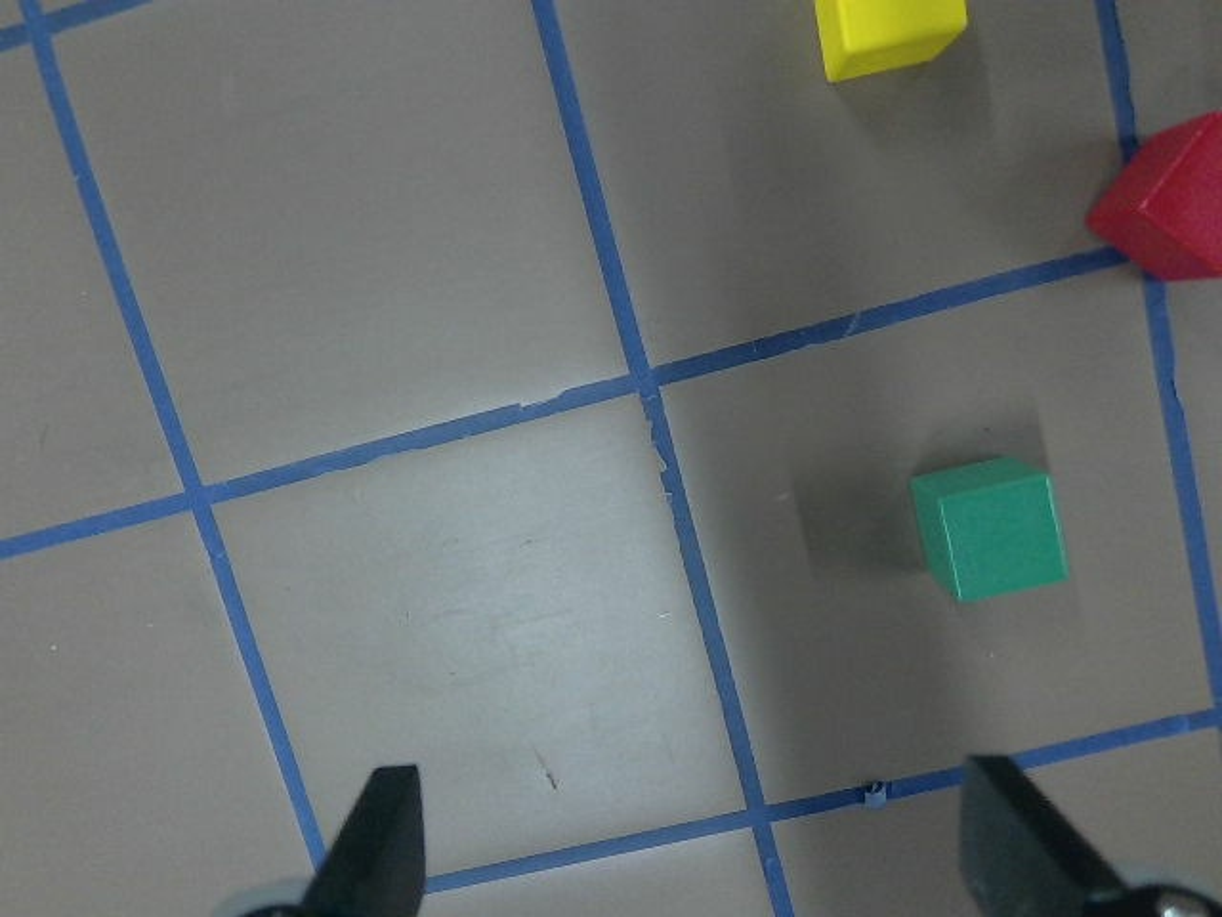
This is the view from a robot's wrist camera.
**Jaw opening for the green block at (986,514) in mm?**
60 mm

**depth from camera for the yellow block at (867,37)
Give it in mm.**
355 mm

